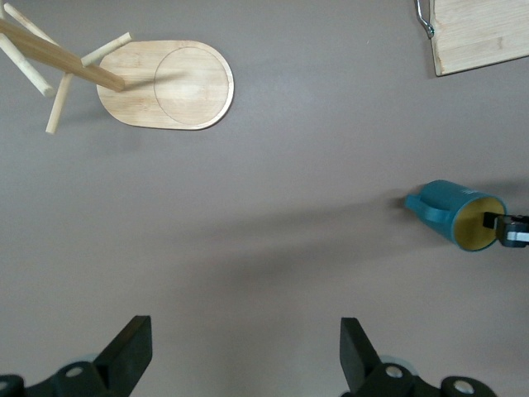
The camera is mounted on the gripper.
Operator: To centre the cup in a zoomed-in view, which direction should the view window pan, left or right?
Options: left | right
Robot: right
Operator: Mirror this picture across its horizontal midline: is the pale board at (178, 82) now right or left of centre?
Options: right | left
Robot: left
